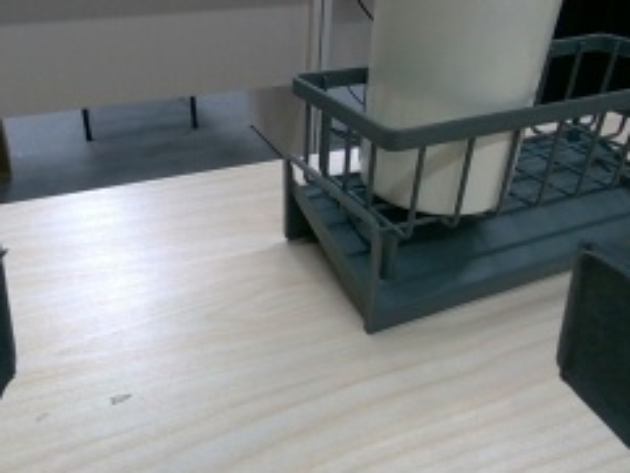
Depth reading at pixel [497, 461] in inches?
Maybe 9.1 inches.
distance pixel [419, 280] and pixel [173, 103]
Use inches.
Looks like 91.8 inches.
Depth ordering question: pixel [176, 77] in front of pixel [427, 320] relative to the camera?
no
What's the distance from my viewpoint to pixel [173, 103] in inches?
That's 96.2 inches.
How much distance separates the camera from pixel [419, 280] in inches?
It's about 11.7 inches away.
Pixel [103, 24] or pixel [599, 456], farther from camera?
Pixel [103, 24] is further away.
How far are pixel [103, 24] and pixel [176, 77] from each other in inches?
I get 9.4 inches.
